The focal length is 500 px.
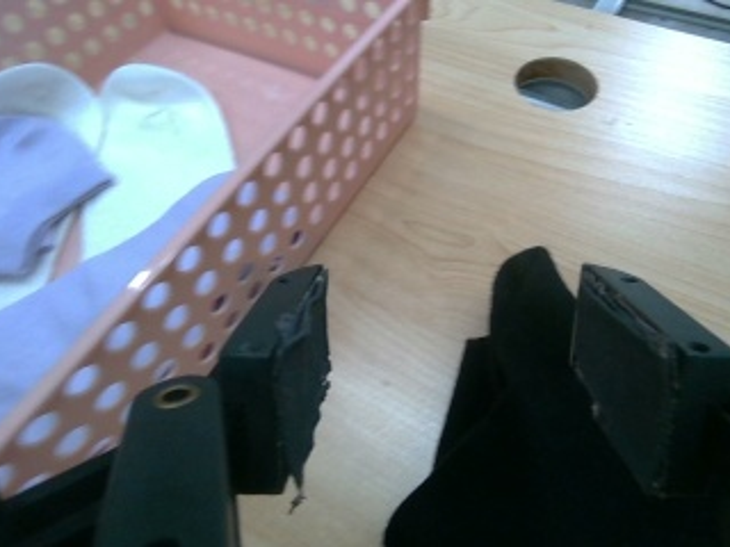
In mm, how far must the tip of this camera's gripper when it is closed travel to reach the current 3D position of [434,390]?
100

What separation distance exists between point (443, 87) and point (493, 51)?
0.048 m

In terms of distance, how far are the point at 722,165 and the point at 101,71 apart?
0.366 meters

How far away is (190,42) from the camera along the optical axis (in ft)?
1.118

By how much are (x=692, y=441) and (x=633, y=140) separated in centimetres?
23.8

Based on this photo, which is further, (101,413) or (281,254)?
(281,254)

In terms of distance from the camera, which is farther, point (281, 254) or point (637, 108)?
point (637, 108)

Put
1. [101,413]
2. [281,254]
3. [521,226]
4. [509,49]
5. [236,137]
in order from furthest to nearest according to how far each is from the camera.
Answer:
[509,49] → [236,137] → [521,226] → [281,254] → [101,413]

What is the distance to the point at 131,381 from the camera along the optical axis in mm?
163

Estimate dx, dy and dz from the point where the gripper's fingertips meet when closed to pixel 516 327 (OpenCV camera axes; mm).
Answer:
(43, 15, 87)

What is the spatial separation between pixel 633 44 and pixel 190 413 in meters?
0.347

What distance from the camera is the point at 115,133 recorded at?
292 mm

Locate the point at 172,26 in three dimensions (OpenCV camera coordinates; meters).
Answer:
(-0.128, -0.166, 0.344)

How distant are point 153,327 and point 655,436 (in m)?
0.143

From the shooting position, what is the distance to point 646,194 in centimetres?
24.0

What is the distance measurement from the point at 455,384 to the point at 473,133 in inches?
5.76

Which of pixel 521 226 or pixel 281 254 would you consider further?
pixel 521 226

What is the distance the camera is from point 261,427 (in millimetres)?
73

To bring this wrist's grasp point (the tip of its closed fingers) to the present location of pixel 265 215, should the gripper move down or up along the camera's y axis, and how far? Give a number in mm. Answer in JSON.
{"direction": "up", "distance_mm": 28}

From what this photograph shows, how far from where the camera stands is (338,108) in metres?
0.201

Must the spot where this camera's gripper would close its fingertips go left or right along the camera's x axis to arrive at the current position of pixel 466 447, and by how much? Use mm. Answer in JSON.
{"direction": "right", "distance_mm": 19}

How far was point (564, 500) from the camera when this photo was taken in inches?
6.65

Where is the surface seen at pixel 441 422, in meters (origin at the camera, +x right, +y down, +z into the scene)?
(0.031, 0.059, 0.194)

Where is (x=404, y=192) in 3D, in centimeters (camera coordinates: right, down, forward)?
(2.1, -4.2, 25.7)

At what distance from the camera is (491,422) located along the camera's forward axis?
0.184 metres

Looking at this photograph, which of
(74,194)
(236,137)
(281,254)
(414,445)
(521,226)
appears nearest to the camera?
(414,445)

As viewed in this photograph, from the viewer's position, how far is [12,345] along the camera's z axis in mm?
222
